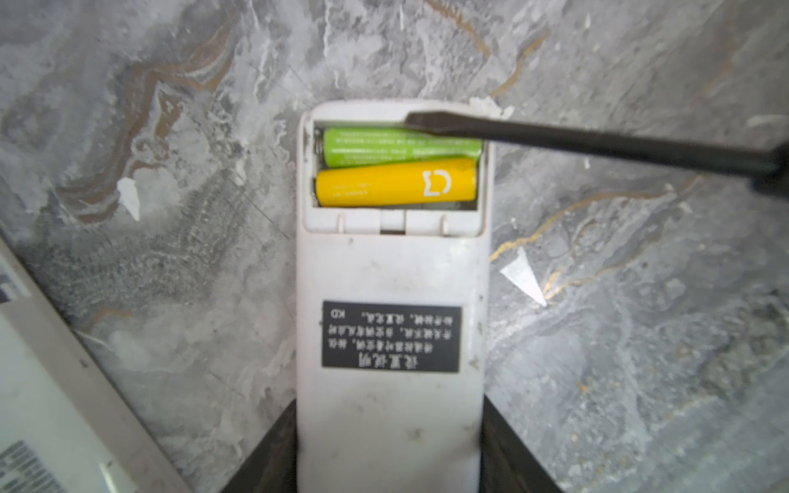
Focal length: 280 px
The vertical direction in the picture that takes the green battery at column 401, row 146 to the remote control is down.
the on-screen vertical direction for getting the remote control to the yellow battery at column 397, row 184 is up
